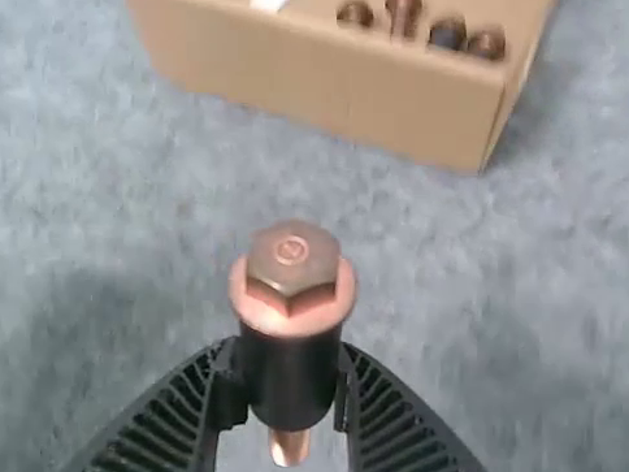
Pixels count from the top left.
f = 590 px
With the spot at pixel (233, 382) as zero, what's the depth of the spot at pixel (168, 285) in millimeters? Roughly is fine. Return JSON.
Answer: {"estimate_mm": 157}
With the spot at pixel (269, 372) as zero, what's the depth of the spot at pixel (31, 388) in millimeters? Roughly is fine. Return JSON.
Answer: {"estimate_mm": 143}
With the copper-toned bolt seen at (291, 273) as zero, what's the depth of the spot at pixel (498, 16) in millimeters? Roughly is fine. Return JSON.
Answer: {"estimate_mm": 245}
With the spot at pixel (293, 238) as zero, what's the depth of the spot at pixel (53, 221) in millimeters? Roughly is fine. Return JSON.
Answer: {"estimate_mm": 193}
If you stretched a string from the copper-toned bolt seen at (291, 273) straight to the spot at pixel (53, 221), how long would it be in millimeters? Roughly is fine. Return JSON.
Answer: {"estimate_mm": 234}
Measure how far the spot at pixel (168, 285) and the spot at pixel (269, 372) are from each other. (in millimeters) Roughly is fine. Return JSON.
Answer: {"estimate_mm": 173}
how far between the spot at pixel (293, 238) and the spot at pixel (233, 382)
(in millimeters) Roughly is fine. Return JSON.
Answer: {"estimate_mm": 36}
